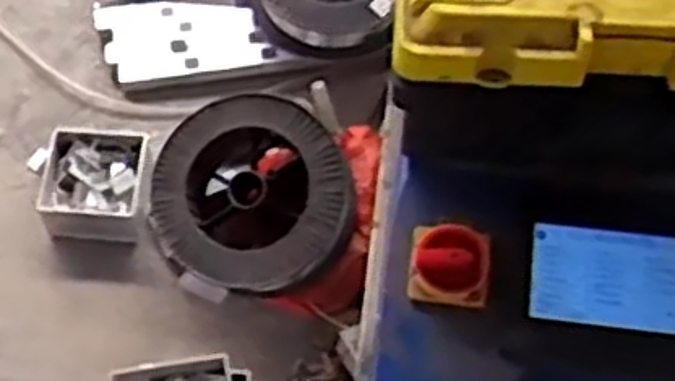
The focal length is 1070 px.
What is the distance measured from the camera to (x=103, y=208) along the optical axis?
1.705m

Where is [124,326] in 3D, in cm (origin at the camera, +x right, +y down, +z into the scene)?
(-32.5, 20.8, 161.7)

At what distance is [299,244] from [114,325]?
0.308m

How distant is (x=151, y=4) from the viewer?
6.348 ft

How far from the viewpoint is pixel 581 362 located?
0.919m

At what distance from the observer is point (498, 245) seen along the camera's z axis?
37.04 inches

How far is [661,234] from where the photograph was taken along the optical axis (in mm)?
960

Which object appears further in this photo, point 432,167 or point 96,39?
point 96,39

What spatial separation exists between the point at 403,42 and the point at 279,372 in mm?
894

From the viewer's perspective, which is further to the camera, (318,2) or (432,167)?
(318,2)

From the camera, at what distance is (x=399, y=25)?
2.717ft

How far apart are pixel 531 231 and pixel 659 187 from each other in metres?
0.115

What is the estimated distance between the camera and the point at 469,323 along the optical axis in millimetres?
926

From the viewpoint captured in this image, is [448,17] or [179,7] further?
[179,7]

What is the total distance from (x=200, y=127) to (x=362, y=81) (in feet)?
0.892

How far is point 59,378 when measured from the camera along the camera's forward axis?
1608 mm

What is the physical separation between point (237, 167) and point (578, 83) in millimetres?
877

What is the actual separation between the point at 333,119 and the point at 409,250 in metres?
0.814

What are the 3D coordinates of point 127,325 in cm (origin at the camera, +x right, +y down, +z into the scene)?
(-32.0, 20.5, 161.7)

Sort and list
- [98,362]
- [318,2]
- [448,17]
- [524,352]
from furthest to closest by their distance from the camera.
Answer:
[318,2] → [98,362] → [524,352] → [448,17]

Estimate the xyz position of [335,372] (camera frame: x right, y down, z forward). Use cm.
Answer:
(-0.4, 27.4, 161.3)

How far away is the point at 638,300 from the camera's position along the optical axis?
94.7 cm

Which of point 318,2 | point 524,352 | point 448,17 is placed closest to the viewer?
point 448,17
